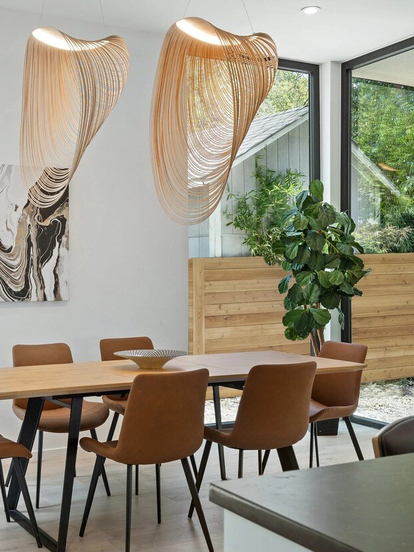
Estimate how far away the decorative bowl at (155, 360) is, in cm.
385.4
